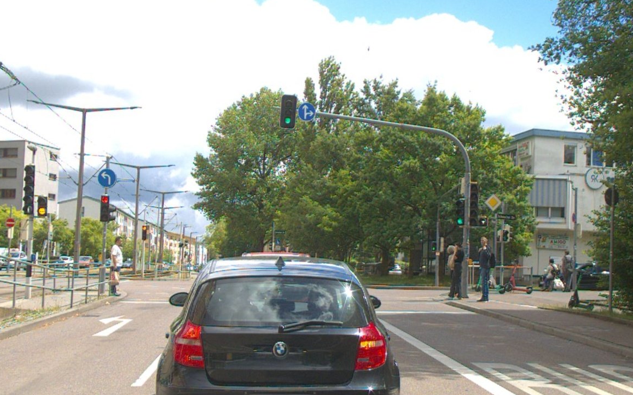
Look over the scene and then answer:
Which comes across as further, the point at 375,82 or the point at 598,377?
the point at 375,82

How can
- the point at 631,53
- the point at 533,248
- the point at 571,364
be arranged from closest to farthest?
the point at 571,364, the point at 631,53, the point at 533,248

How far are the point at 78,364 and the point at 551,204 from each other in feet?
180

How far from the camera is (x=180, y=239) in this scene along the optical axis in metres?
65.5

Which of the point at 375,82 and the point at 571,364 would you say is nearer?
the point at 571,364

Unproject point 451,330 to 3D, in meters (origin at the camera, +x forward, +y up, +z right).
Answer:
(17.34, -2.50, 2.66)

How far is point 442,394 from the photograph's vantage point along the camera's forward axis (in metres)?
9.42

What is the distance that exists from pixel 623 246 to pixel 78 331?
13.6 meters

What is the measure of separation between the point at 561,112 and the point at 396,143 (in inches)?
1303

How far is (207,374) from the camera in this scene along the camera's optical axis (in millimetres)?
5613

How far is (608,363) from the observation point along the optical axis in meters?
12.5

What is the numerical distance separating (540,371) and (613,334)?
16.3 feet

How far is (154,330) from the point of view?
1643 cm

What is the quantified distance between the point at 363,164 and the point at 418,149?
4085mm

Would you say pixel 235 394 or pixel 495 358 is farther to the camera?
pixel 495 358

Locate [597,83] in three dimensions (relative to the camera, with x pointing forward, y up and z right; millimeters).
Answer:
(19466, 2358, 6101)

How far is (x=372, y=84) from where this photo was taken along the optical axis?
71884 mm

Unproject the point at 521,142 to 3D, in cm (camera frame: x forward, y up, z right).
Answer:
(6526, 382, 1500)

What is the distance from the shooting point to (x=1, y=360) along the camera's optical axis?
1140cm

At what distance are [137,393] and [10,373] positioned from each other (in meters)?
2.16

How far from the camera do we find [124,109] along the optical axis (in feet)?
173

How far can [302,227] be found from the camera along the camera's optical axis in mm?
69691

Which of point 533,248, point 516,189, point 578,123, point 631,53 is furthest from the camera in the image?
point 533,248
